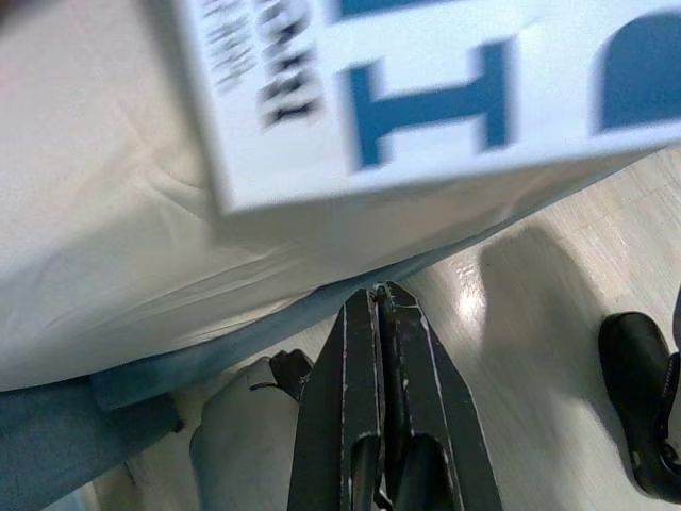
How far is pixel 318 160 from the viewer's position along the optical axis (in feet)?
0.396

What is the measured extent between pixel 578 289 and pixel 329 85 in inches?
20.99

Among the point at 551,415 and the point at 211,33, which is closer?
the point at 211,33

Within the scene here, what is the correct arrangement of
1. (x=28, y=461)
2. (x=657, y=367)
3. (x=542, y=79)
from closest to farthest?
(x=542, y=79) → (x=28, y=461) → (x=657, y=367)

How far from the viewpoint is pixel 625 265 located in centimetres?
55.5

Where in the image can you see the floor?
(532, 320)

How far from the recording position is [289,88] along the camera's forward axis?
0.384ft

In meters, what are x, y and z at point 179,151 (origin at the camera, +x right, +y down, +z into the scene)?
(-0.047, -0.030, 0.124)

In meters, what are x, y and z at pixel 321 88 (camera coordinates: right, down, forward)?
(-0.006, -0.045, 0.117)

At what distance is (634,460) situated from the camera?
534 millimetres

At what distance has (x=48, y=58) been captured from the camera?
12.7 cm

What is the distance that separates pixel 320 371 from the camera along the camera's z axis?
77 millimetres

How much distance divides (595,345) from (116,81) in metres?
0.588

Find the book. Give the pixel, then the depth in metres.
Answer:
(426,96), 0.117 metres

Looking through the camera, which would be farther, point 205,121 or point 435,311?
point 435,311

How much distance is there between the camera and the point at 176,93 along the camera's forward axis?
0.401ft

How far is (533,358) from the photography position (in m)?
0.535

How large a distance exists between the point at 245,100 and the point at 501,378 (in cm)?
50.6

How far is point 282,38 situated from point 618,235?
0.584 metres
